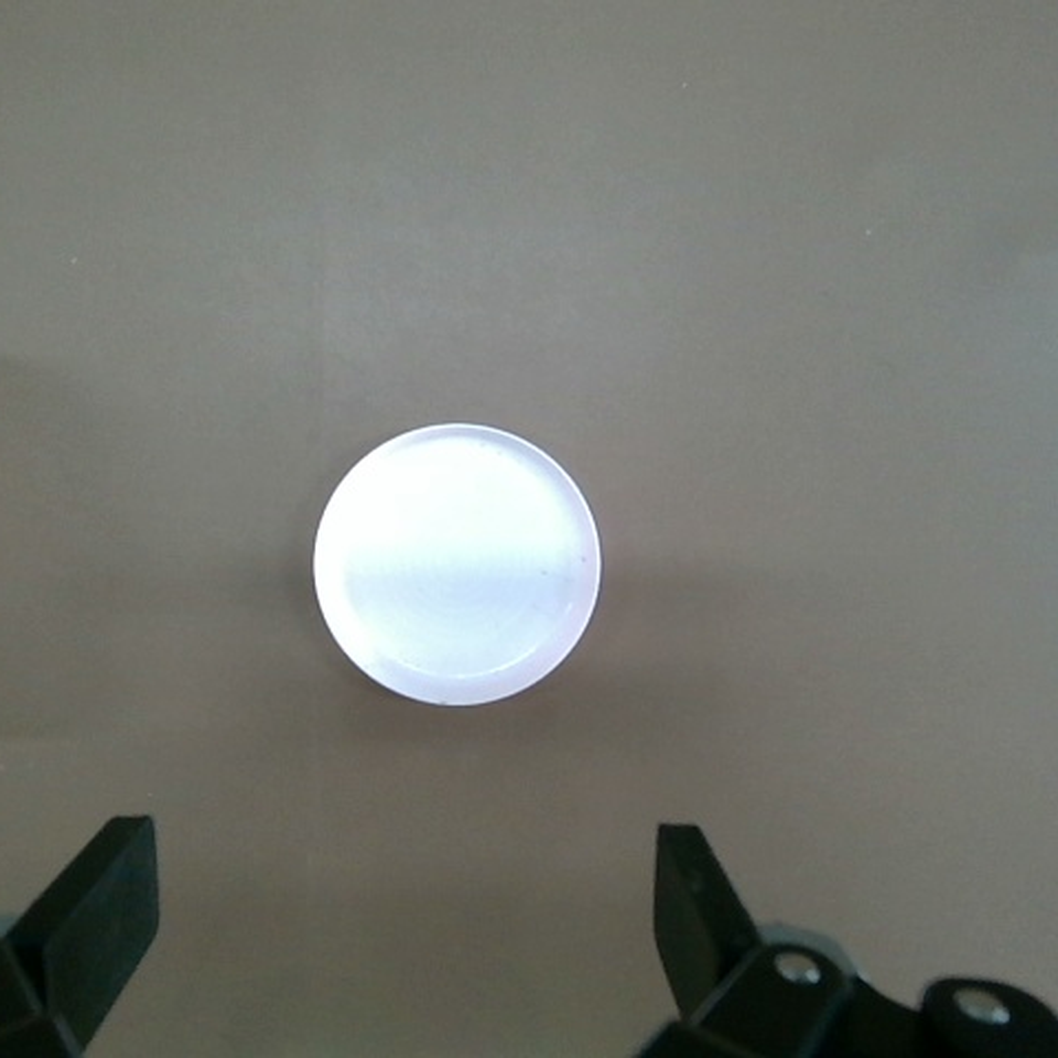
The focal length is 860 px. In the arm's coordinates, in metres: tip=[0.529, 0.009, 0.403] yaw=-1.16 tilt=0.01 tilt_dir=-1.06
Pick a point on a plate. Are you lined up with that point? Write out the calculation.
Plate: at (457, 556)
Where the gripper would land: (443, 552)
Offset right in the picture: about 0.010 m
Offset up in the picture: about -0.003 m
Picture right, in the arm's axes = (cos(yaw), sin(yaw)) = (cos(-1.16), sin(-1.16)) = (0.399, -0.917)
Picture up, in the arm's axes = (-sin(yaw), cos(yaw)) = (0.917, 0.399)
Move = offset right * picture right + offset up * picture up = 0.010 * (0.399, -0.917) + (-0.003) * (0.917, 0.399) = (0.001, -0.010) m
New position = tip + move = (0.529, 0.009) + (0.001, -0.010) = (0.530, -0.001) m
Length of the move = sqrt(0.001^2 + (-0.010)^2) = 0.010 m
Lined up (within 0.02 m)? 0.010 < 0.02, so yes
